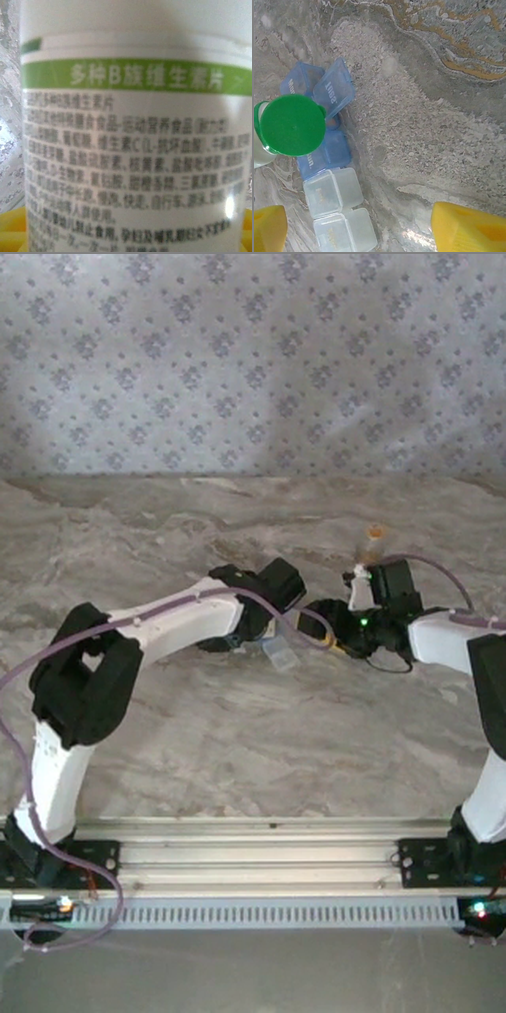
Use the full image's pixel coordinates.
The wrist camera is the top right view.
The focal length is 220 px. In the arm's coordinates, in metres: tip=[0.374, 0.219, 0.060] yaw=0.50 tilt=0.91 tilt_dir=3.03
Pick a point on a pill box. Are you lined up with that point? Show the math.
Pill box: pixel (336, 151)
Going straight down, the gripper lands at: (413, 194)
Error right in the image ≈ -0.051 m
Error up in the image ≈ 0.023 m
Image right, in the arm's axes = (cos(yaw), sin(yaw)) = (cos(0.50), sin(0.50)) = (0.878, 0.479)
Image up, in the arm's axes = (-sin(yaw), cos(yaw)) = (-0.479, 0.878)
Move = error right × image right + error up × image up = -0.051 × (0.878, 0.479) + 0.023 × (-0.479, 0.878) = (-0.056, -0.004) m
Target = tip + move = (0.374, 0.219) + (-0.056, -0.004) = (0.318, 0.215) m
Length of the move = √((-0.056)² + (-0.004)²) = 0.056 m
Lined up (within 0.02 m)? 0.056 ≥ 0.02, so no
